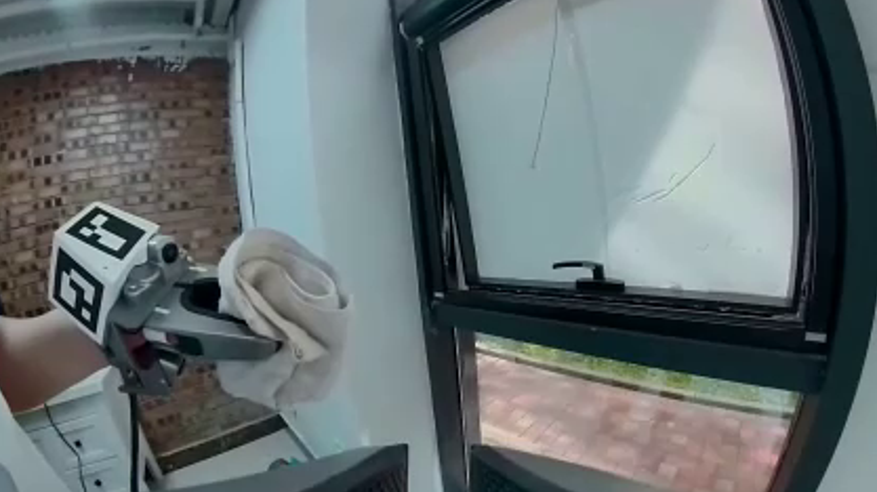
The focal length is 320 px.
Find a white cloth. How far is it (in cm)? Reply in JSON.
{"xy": [276, 287], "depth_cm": 20.8}
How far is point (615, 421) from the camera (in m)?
1.543
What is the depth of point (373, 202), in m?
0.741
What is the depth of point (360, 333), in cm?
75.0
